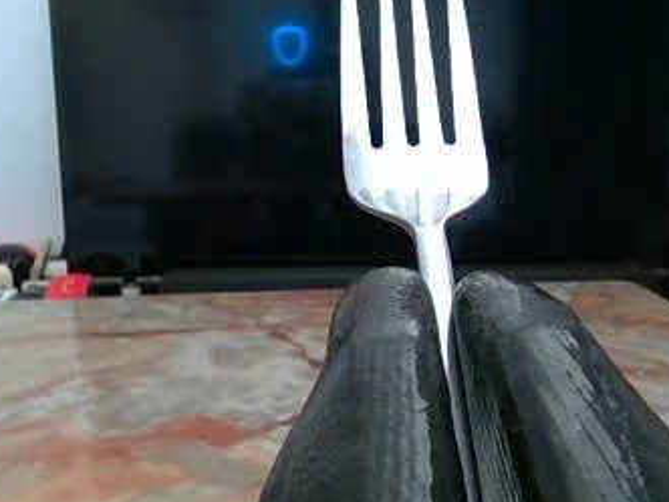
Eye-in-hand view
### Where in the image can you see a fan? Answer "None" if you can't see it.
None

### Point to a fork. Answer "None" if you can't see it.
x=416, y=178

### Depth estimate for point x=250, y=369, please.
Its depth is about 61 centimetres.

